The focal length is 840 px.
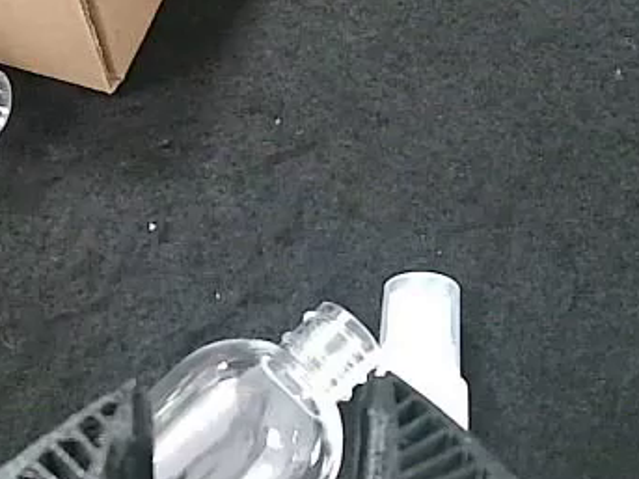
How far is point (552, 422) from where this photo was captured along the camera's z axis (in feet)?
0.613

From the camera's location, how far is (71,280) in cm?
20.3

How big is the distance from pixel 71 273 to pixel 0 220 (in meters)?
0.025

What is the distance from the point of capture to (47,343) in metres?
0.196

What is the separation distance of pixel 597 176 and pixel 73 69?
13.3cm

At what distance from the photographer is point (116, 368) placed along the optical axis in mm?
193

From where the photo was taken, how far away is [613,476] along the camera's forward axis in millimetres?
182

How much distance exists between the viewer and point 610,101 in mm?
223

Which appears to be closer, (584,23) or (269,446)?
(269,446)

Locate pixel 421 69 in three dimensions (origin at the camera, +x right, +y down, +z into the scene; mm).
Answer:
(27, -44, 228)

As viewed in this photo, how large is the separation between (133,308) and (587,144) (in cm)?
11.9

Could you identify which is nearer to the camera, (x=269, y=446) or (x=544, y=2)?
(x=269, y=446)

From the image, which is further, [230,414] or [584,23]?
[584,23]

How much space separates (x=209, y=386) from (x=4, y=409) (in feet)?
0.209

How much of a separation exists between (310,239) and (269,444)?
67mm

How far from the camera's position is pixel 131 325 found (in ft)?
0.648

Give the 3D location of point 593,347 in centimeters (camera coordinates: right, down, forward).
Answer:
(6.2, 2.5, 19.4)

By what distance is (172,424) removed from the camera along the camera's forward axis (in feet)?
0.497

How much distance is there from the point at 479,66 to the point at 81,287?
4.63 inches

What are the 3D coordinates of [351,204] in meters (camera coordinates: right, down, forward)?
(0.008, -0.009, 0.211)

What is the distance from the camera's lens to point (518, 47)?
231 millimetres
